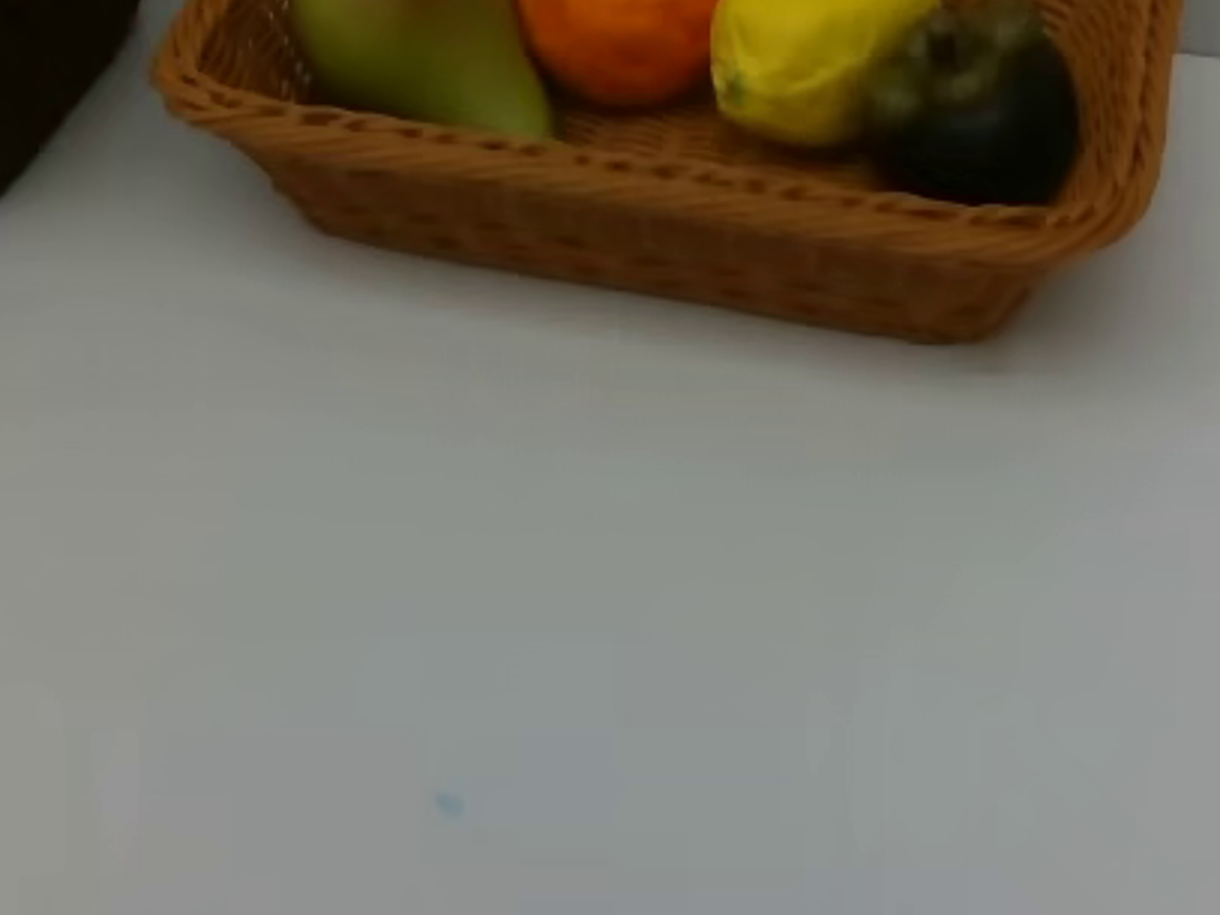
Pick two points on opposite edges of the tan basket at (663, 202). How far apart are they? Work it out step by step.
Physical span ~ 29.7 cm
Edges: (182, 10), (1164, 131)
Apparent span = sqrt((1164 - 182)**2 + (131 - 10)**2) = 989 px
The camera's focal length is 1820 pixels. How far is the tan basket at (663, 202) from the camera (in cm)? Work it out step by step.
Depth = focal length * physical span / apparent span = 1820 * 29.7 / 989 = 54.7 cm
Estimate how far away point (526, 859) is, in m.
0.43
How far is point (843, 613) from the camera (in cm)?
48.5
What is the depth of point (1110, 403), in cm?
54.2
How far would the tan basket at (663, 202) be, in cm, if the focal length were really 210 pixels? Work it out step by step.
Depth = focal length * physical span / apparent span = 210 * 29.7 / 989 = 6.3 cm
